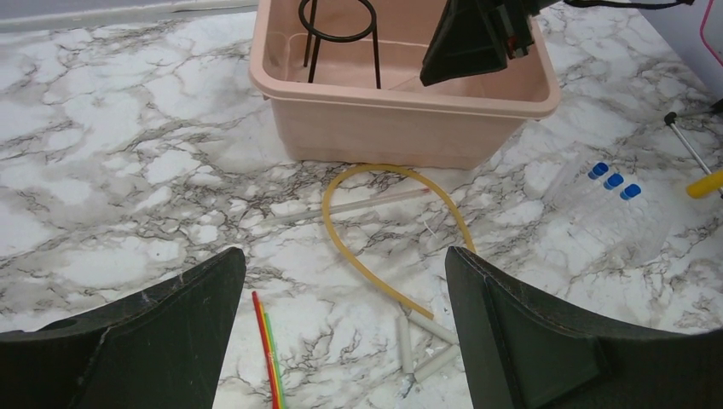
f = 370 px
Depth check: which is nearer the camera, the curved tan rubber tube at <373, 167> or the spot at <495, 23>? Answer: spot at <495, 23>
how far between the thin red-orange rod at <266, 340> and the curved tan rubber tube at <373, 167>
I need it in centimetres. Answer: 23.0
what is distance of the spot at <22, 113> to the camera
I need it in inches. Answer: 16.8
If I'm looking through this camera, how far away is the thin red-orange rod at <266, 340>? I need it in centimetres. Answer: 35.2
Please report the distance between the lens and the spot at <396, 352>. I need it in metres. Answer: 0.366
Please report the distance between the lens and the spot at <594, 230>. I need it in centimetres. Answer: 45.8
